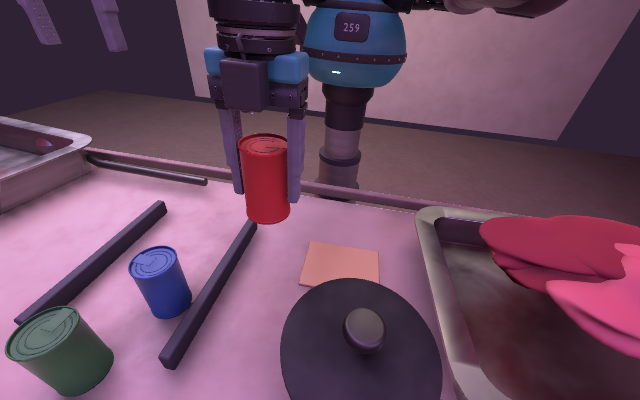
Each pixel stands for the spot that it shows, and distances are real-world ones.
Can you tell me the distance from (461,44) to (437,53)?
0.264m

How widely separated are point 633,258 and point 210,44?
4406mm

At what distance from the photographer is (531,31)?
289.9 centimetres

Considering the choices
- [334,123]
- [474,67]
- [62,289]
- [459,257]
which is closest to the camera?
[62,289]

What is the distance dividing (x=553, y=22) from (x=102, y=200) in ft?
13.823

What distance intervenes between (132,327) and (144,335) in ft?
0.076

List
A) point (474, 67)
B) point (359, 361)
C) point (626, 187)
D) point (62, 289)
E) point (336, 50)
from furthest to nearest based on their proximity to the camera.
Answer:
point (474, 67), point (626, 187), point (336, 50), point (62, 289), point (359, 361)

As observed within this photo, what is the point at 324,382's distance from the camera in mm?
203

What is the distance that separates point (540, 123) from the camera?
11.145ft

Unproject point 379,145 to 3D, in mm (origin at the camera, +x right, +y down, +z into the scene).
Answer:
(680, -623, 2985)

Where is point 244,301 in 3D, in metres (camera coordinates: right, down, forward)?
(-0.113, 0.151, 0.389)

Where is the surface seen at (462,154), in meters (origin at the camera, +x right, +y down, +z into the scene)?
(1.597, -0.510, 2.926)

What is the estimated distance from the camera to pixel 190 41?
3642 millimetres

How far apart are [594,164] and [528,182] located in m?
1.190

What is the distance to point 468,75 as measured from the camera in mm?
3247

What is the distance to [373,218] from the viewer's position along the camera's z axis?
1.858ft

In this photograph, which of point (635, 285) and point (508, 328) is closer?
point (635, 285)

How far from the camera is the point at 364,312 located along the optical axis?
0.729ft

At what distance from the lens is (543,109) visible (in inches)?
129.97

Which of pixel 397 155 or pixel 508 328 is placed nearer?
pixel 508 328

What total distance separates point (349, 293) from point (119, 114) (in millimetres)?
4090

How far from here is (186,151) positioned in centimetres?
257.6

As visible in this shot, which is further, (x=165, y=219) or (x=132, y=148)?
(x=132, y=148)
